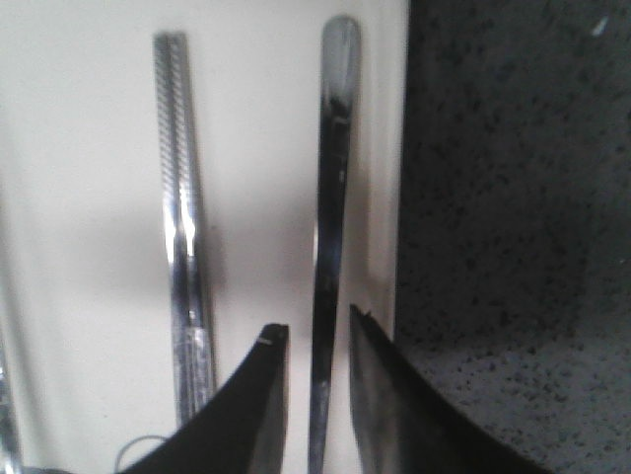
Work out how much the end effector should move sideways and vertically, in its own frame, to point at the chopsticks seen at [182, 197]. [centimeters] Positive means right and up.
-3.8, 3.1
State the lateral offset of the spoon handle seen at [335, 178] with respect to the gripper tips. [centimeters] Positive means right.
0.3
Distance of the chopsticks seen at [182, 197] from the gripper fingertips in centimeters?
5.7
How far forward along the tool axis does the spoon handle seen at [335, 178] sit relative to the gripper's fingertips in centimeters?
2.8
